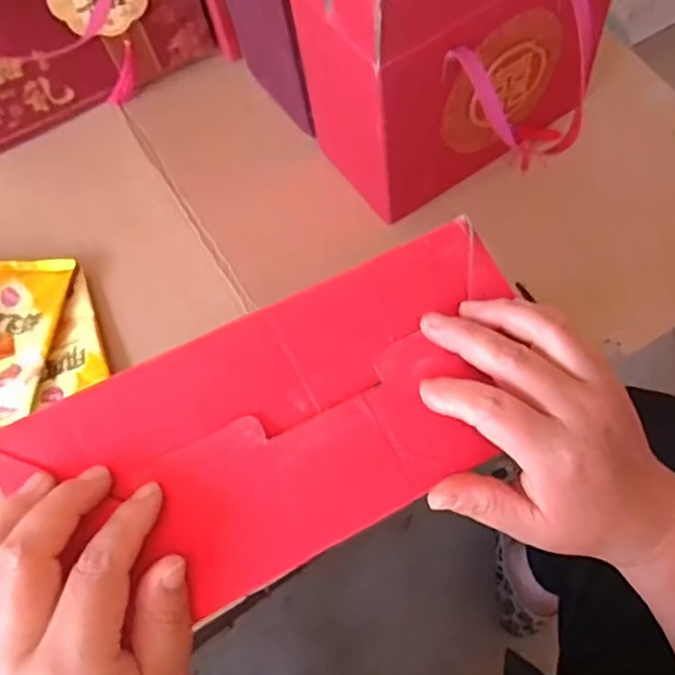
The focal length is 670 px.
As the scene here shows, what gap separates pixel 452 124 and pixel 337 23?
0.141 metres

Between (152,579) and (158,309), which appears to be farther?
(158,309)

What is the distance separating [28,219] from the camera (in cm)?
68.8

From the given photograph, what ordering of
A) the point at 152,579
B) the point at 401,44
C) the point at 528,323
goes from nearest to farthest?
the point at 152,579 → the point at 528,323 → the point at 401,44

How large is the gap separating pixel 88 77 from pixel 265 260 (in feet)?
0.851

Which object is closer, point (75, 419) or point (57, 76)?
point (75, 419)

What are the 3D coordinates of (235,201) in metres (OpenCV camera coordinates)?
(-0.092, -0.128, 0.682)

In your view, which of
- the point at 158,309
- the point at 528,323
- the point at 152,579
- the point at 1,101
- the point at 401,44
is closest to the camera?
the point at 152,579

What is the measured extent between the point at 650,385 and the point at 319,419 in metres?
0.911

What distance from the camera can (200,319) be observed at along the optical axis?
62.5 cm

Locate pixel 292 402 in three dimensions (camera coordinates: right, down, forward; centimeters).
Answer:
(-2.0, 3.3, 33.9)

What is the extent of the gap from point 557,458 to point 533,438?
14 mm

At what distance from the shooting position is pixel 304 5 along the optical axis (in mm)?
546

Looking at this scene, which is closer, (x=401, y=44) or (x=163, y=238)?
(x=401, y=44)

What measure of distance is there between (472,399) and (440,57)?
0.326m

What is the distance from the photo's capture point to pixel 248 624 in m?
0.966

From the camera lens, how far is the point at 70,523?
29.9cm

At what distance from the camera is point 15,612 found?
27.7cm

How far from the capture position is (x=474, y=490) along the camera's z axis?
314mm

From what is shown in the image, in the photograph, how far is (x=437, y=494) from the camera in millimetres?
314

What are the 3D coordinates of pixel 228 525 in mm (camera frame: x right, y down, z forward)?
(-50, 90, 326)

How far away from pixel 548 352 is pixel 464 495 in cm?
8.1

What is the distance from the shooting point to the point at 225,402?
33.7 cm
